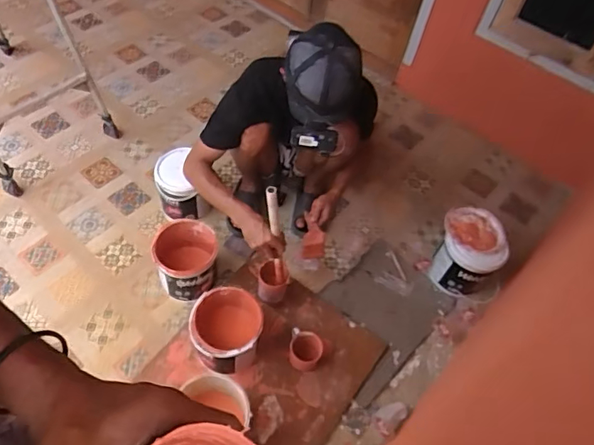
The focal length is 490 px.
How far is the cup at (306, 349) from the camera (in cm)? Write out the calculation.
Opposite edges: (305, 330), (305, 371)
Real span ≈ 11.4 cm
Apparent span = 371 - 330 = 41 px
Distance from the camera = focal length · real span / apparent span = 490 · 11.4 / 41 = 136.2 cm
